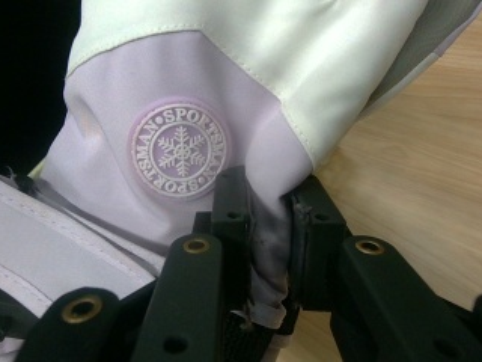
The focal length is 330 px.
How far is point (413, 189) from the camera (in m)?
0.257
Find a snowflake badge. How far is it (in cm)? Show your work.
Pixel: (179, 151)
Edges: (138, 123), (218, 174)
Apparent span = sqrt((218 - 138)**2 + (174 - 123)**2) = 95 px
True span ~ 2.7 cm
Distance = focal length * true span / apparent span = 330 * 2.7 / 95 = 9.4 cm
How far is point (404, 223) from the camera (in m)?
0.246
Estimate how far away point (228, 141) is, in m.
0.094
